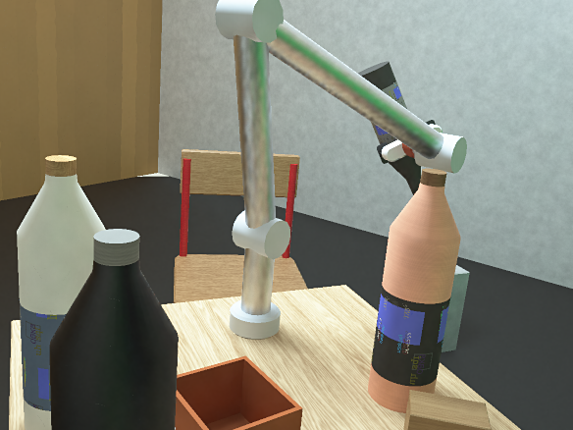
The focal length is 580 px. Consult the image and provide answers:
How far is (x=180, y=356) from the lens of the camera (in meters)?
0.840

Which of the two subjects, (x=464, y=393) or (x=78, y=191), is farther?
(x=464, y=393)

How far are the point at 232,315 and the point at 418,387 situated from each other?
309 millimetres

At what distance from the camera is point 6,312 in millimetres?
2557

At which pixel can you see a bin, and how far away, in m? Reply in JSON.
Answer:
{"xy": [227, 409], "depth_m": 0.710}

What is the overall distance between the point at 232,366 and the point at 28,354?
223 millimetres

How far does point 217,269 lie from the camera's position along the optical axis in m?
2.029

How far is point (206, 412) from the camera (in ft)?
2.272

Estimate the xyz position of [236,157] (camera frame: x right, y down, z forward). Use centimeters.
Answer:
(-17.5, -20.3, 205.0)

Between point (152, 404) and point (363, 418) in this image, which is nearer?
point (152, 404)

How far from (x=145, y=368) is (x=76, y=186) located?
285 millimetres

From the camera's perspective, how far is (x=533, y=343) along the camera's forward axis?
2692mm

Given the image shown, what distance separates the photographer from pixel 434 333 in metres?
0.727

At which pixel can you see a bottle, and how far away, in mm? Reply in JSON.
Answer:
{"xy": [414, 295], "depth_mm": 709}

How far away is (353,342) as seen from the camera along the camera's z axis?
923 millimetres

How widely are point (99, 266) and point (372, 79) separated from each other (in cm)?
81.8

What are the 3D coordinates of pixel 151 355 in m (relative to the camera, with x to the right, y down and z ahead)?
(-0.091, 0.094, 0.394)

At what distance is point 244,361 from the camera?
27.62 inches
